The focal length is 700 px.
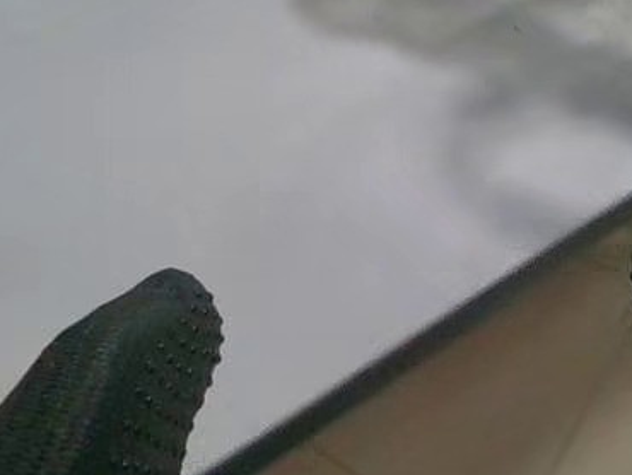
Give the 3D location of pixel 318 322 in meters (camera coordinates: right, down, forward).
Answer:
(0.001, 0.024, 0.193)

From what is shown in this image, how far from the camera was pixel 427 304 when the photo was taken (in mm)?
195

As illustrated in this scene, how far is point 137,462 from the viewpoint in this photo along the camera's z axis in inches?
2.87

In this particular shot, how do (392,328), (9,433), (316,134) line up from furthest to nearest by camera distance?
(316,134)
(392,328)
(9,433)

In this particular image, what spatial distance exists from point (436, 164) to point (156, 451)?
17.0cm

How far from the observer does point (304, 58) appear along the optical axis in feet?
0.895

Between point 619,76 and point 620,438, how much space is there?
27.12 inches

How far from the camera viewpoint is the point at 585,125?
24.2 cm

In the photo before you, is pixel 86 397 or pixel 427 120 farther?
pixel 427 120

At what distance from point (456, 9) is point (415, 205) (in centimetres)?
12.1

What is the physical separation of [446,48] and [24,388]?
236mm

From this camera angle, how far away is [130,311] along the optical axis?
0.086 meters

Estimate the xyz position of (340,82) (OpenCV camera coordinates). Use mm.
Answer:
(10, -58, 261)

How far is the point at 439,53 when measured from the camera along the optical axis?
0.272 meters

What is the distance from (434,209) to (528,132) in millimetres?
52

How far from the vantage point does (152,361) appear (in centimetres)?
8.0

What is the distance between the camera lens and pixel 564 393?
85.9 centimetres

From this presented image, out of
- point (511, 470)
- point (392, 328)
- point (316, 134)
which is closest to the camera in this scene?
point (392, 328)

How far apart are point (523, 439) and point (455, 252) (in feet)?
2.306

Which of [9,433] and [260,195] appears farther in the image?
[260,195]

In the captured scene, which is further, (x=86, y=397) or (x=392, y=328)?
(x=392, y=328)

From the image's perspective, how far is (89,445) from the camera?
66 mm

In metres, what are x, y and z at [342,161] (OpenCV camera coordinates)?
(0.009, -0.025, 0.232)
